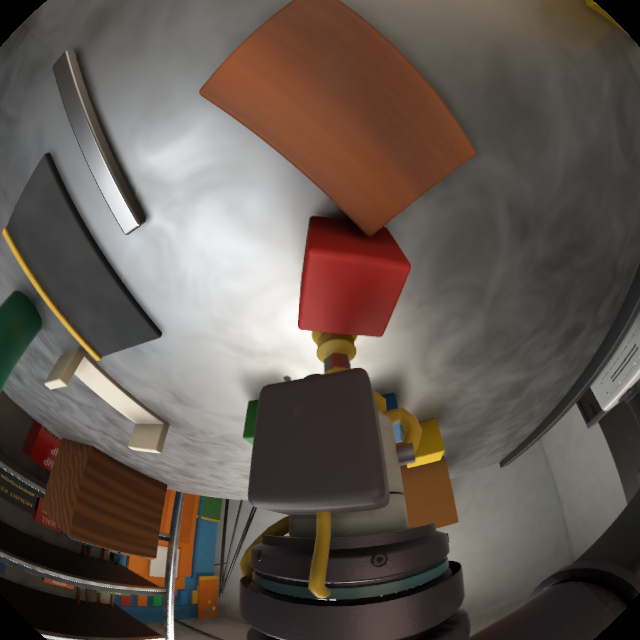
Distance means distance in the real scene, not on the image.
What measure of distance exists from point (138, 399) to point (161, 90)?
0.993ft

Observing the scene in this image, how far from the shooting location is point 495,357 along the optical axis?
19.6 cm

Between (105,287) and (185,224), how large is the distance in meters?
0.082

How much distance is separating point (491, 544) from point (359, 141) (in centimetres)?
542.1

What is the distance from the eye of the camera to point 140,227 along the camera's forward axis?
11.1 centimetres

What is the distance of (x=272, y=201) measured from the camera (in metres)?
0.110

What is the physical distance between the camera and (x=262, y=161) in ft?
0.317

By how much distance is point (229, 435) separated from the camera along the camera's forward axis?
290 mm

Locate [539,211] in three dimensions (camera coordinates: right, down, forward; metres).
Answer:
(0.136, -0.067, 0.105)

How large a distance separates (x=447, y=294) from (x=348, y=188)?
0.331ft

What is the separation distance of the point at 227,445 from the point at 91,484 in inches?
25.25

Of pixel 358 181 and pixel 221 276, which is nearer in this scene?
pixel 358 181

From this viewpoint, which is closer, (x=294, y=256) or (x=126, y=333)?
(x=294, y=256)

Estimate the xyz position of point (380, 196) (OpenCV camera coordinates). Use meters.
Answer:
(0.023, -0.047, 0.086)

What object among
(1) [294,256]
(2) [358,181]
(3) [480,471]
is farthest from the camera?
(3) [480,471]

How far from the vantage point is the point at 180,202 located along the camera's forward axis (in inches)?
4.16

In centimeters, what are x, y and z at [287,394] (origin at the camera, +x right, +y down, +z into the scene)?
(-0.9, 2.0, 6.5)

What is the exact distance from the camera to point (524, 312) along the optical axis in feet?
0.524

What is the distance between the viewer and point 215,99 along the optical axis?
0.058 m

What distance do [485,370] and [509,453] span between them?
0.611 m

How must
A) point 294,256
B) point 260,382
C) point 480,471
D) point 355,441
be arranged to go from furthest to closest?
1. point 480,471
2. point 260,382
3. point 294,256
4. point 355,441

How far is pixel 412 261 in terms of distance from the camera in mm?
133

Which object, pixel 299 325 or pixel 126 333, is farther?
pixel 126 333
